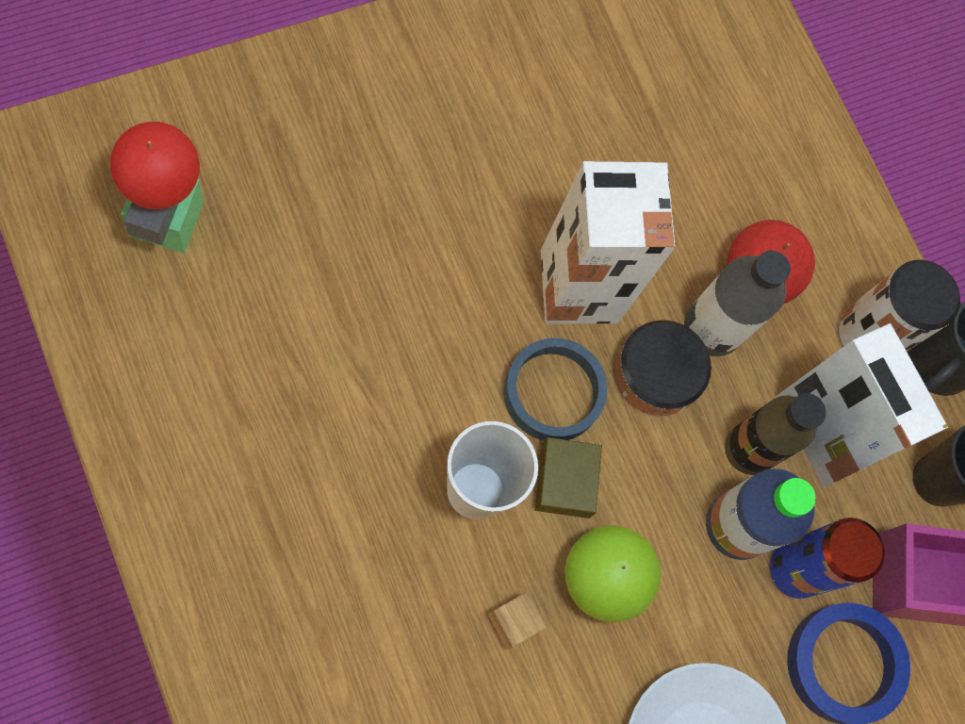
How far apart are the mug seen at (942,358) and the box seen at (606,241) in real space, point to point? (Unit: cm) They're about 37.7 cm apart.
depth from camera for the spot at (818,669)
(Unit: cm) 114.9 cm or so.
what is distance of the spot at (938,284) to the camera
(Unit: cm) Maybe 113.6 cm.
How far is the bottle seen at (775,433) from me, looking through this camera? (Unit: cm) Its depth is about 108.8 cm.
quick check: the box seen at (606,241) or the mug seen at (942,358) closer to cam? Pretty sure it's the box.
Compute the norm of the vector from the spot at (597,415) to the bottle seen at (775,433). (Unit: cm) Looks like 16.3 cm.
What depth does the camera see the spot at (678,414) at? (Unit: cm) Approximately 120.0 cm.
